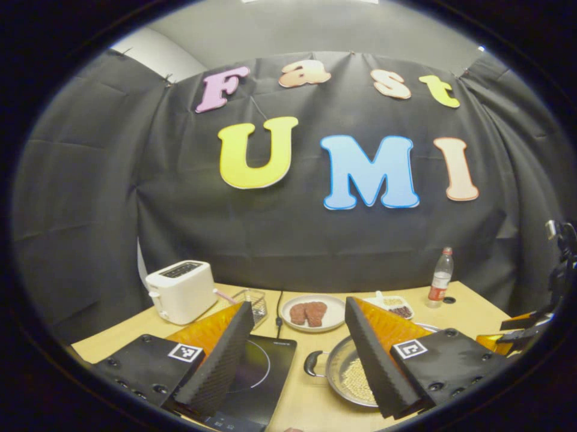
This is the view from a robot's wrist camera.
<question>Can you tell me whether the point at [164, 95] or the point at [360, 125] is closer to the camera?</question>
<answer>the point at [360, 125]</answer>
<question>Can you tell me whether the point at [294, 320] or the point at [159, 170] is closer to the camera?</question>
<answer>the point at [294, 320]</answer>
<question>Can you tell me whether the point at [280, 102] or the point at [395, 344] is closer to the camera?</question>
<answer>the point at [395, 344]</answer>
